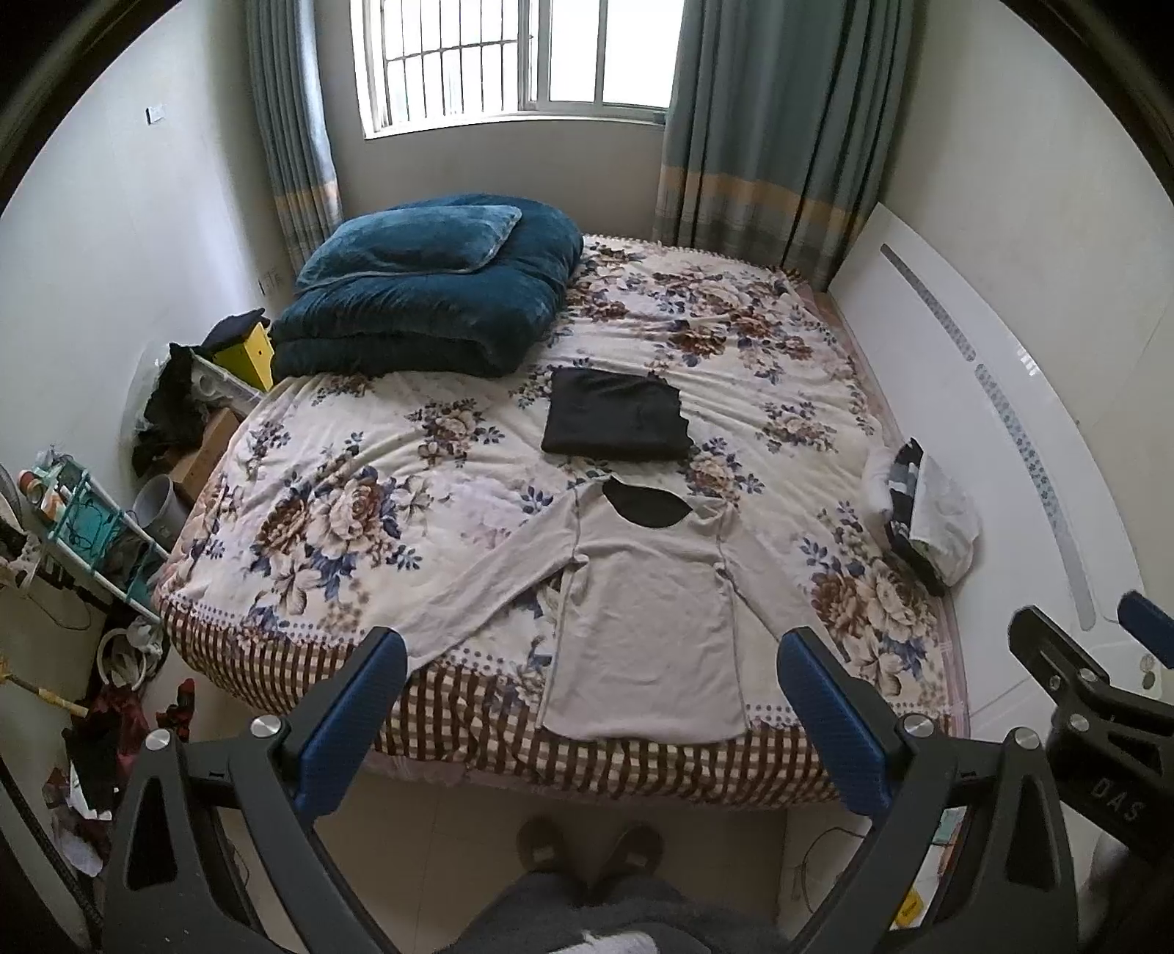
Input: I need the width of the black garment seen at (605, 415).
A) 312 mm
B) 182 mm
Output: A) 312 mm
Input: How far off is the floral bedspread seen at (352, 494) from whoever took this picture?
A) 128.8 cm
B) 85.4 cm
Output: B) 85.4 cm
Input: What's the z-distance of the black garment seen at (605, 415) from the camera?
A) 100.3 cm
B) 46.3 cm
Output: A) 100.3 cm
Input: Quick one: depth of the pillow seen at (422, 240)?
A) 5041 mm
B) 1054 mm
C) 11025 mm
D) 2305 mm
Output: B) 1054 mm
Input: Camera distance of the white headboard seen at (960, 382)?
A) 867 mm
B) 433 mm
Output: A) 867 mm
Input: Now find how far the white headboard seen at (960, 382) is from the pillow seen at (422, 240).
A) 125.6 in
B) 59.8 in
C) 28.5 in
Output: B) 59.8 in
